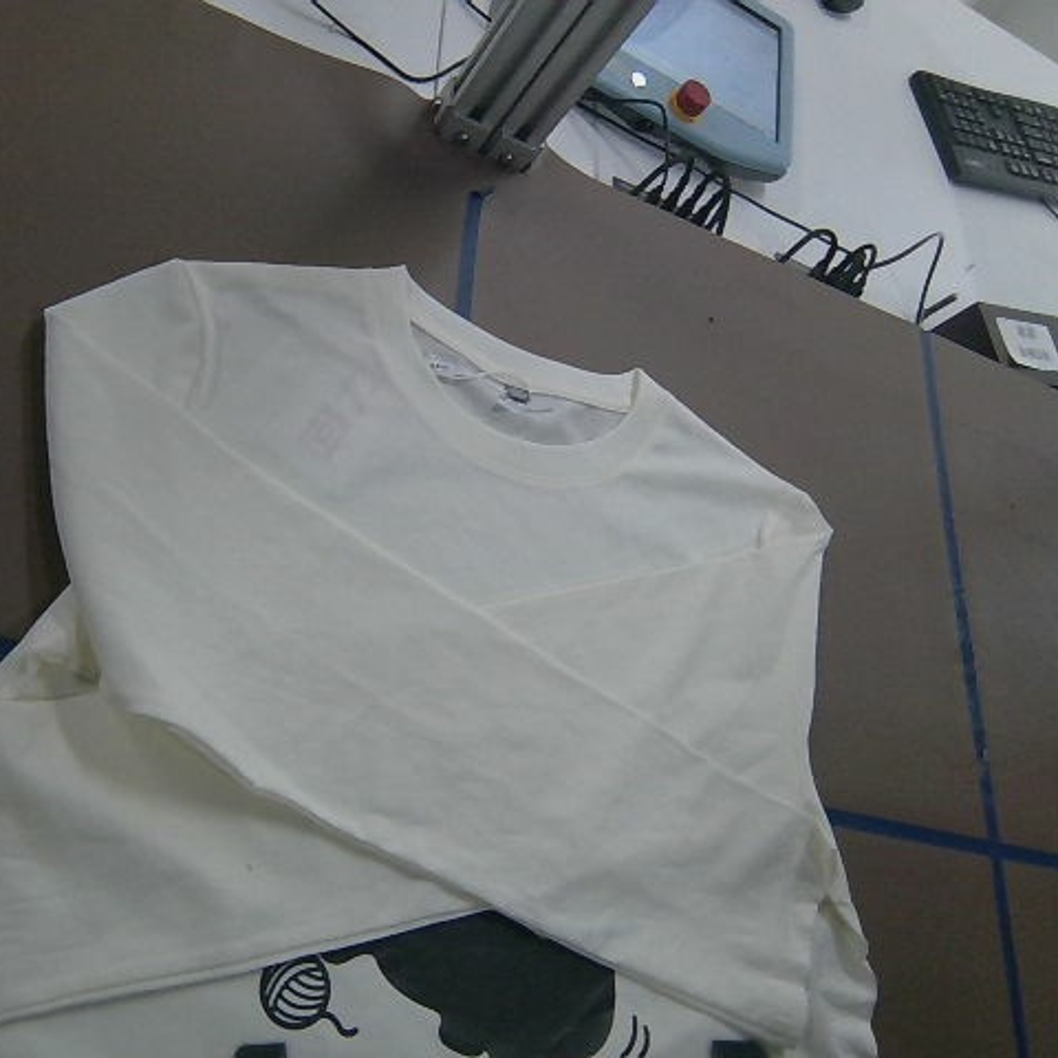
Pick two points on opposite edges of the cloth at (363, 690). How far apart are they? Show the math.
Actual size ≈ 34.9 cm
Opposite edges: (360, 939), (369, 271)
Size in pixels = √((369 - 360)² + (939 - 271)²) = 668 px
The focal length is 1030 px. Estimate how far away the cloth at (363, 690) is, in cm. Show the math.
Distance = focal length · actual size / size in pixels = 1030 · 34.9 / 668 = 53.8 cm
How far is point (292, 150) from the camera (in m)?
0.58
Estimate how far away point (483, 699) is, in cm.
51.5
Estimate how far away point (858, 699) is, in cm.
63.6
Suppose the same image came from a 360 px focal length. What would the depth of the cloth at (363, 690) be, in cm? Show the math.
Distance = focal length · actual size / size in pixels = 360 · 34.9 / 668 = 18.8 cm
